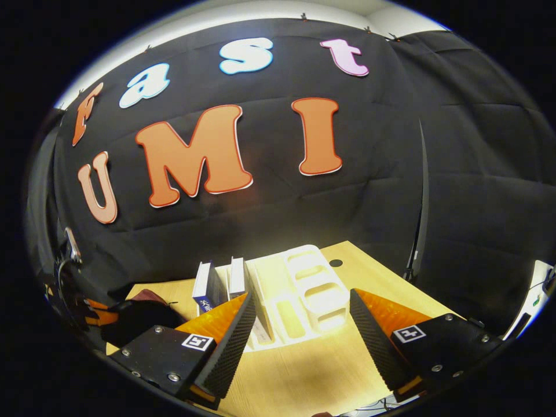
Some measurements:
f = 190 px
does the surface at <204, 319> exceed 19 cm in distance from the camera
no
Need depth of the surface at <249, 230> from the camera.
64.7 cm
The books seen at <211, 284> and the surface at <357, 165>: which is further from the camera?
the surface at <357, 165>
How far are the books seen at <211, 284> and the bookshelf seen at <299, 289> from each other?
19.7 cm
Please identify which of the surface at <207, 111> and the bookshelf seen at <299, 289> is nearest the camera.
the bookshelf seen at <299, 289>
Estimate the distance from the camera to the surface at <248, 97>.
47.2 cm
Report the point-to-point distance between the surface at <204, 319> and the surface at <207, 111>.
56.9 cm
